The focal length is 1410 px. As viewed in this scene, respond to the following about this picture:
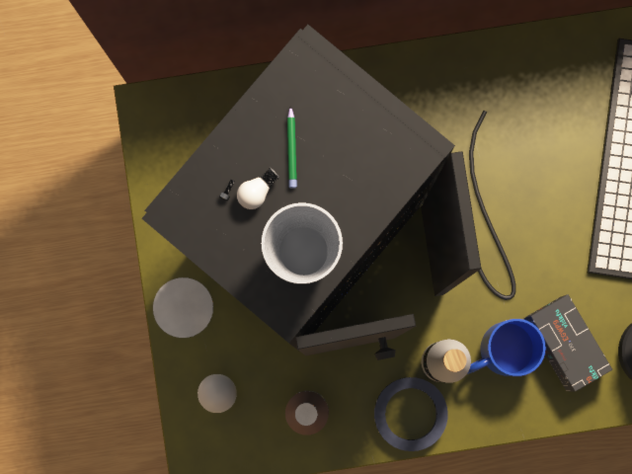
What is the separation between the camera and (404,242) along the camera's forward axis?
211.2 centimetres

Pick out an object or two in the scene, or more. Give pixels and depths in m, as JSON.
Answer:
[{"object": "ball", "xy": [216, 393], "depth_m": 2.036}, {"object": "pen", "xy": [291, 149], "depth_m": 1.586}]

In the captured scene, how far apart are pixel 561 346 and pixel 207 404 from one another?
51.5 cm

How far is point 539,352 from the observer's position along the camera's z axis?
2020 mm

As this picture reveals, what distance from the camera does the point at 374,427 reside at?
2.086 metres

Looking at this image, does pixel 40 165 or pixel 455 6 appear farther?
pixel 40 165

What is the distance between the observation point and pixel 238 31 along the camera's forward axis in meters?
2.181

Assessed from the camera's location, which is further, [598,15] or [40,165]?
[40,165]

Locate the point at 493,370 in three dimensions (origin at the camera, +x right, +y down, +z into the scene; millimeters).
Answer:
(261, 197, 2077)

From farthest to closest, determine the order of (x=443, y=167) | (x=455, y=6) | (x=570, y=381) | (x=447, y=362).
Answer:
(x=455, y=6) > (x=570, y=381) > (x=447, y=362) > (x=443, y=167)

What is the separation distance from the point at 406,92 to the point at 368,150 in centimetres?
55.9

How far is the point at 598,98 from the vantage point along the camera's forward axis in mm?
2130

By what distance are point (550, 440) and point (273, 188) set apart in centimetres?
134.1

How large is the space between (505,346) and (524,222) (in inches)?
7.37

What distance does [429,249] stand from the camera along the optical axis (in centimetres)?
207.6

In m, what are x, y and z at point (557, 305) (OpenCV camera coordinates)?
(0.346, 0.098, 2.025)

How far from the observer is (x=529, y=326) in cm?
201.4

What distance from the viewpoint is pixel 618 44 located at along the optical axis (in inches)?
83.64
